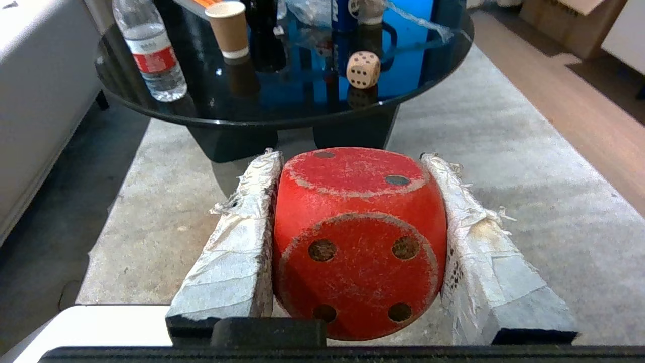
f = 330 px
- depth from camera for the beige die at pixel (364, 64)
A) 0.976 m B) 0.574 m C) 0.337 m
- B) 0.574 m
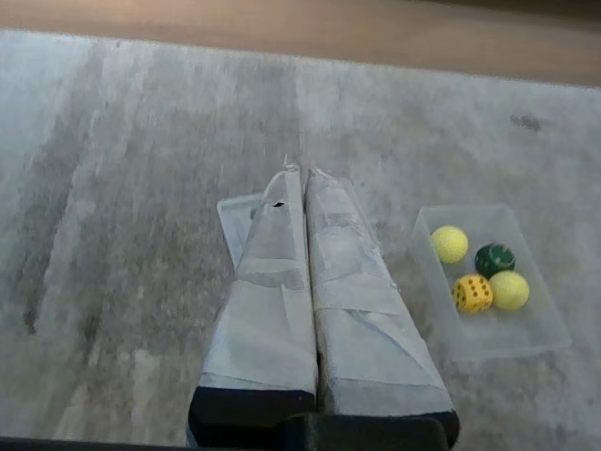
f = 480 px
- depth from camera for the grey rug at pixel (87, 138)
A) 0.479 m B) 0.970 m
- B) 0.970 m
